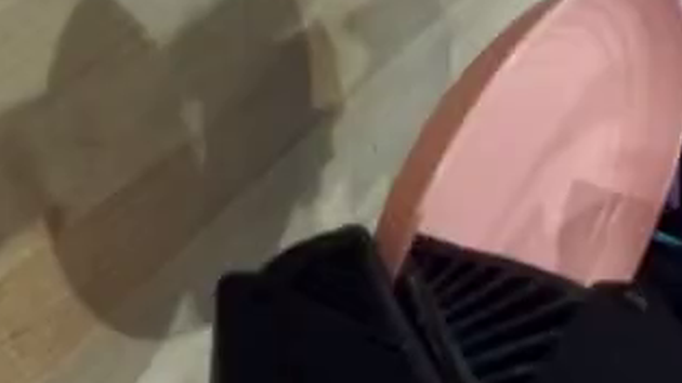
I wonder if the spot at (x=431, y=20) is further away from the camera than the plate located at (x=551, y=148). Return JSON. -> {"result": true}
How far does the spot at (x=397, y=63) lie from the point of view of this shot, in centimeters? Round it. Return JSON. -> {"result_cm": 52}
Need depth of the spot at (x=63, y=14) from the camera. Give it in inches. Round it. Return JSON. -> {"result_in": 10}
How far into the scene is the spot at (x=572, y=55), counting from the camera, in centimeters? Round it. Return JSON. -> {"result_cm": 24}
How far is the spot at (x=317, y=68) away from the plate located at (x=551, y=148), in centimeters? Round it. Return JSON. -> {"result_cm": 20}
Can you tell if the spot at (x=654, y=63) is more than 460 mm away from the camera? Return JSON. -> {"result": false}
